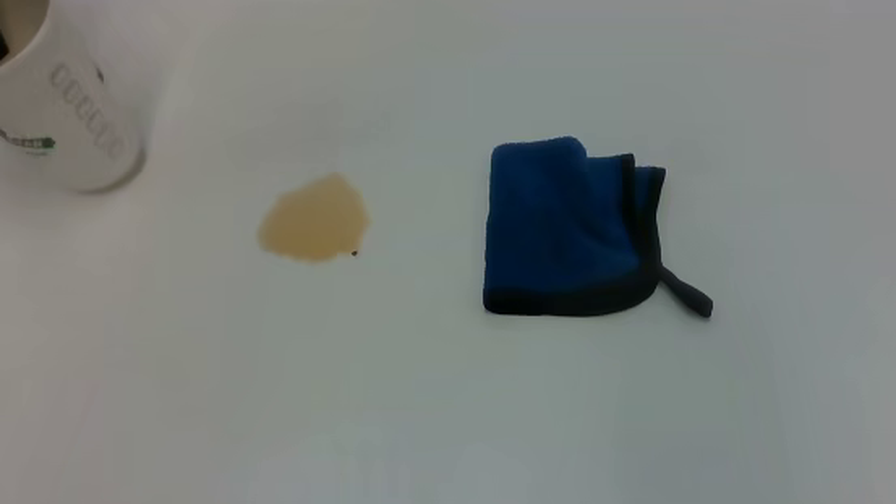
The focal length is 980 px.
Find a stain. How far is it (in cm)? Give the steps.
Pixel: (315, 219)
Opposite edges: (260, 241), (363, 206)
Apparent span = sqrt((363 - 260)^2 + (241 - 206)^2) = 109 px
Physical span: about 6.7 cm
Distance = focal length * physical span / apparent span = 980 * 6.7 / 109 = 60.2 cm
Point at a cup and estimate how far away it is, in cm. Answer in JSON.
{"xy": [73, 119], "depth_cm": 57.5}
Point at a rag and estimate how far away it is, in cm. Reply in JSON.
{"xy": [559, 224], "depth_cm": 59.3}
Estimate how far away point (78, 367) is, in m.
0.560
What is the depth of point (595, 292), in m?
0.568
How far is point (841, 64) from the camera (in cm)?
67.7
